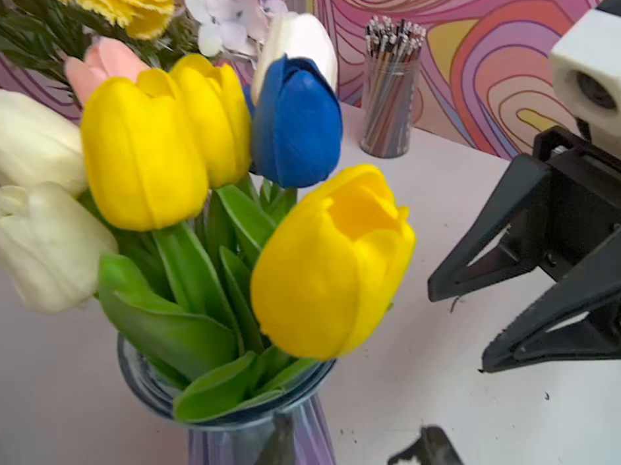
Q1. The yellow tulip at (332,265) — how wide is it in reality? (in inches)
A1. 1.1 inches

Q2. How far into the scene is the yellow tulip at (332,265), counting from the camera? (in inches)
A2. 3.4 inches

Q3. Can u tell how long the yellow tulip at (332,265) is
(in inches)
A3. 1.7 inches

